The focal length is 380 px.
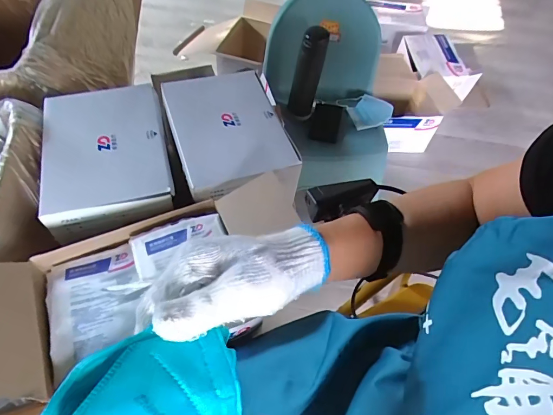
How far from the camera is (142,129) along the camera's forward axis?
2.151ft

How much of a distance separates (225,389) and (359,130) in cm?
91.0

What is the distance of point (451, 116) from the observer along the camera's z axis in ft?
5.002

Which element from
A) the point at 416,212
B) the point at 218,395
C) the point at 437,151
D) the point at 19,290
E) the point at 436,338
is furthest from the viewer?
the point at 437,151

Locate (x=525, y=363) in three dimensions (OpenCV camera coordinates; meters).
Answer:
(0.132, 0.083, 0.200)

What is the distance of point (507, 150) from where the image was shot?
1.614 metres

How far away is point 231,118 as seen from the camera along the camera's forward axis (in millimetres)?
680

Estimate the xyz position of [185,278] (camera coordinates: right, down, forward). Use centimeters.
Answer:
(-6.0, 4.7, 24.8)

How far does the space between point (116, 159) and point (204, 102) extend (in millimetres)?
181

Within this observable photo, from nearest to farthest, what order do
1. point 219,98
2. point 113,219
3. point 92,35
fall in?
point 113,219, point 219,98, point 92,35

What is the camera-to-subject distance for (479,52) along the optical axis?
1899mm

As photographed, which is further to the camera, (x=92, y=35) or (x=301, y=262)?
(x=92, y=35)

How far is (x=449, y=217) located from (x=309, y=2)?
868 mm

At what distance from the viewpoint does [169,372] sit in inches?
8.88

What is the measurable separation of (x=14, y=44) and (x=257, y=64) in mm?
746

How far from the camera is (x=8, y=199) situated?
54.7 cm

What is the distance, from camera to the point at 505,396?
0.201 meters

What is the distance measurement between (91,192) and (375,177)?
0.752 meters

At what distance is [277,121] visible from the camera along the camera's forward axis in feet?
2.324

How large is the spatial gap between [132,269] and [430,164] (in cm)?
131.6

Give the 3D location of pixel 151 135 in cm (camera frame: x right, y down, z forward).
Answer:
(-21.7, -12.5, 65.4)

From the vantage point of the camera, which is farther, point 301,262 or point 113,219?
point 113,219
